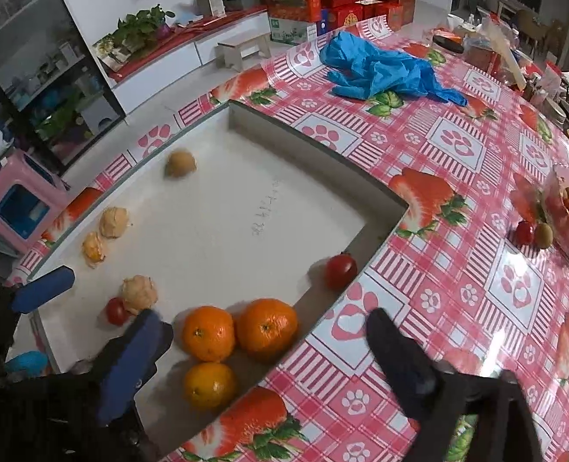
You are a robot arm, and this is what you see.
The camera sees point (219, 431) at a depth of 6 inches.
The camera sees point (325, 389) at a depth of 6 inches.
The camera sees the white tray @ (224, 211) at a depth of 9 inches.
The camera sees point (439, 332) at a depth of 7 inches.
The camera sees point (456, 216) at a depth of 8 inches.
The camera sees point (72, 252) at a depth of 8 inches.
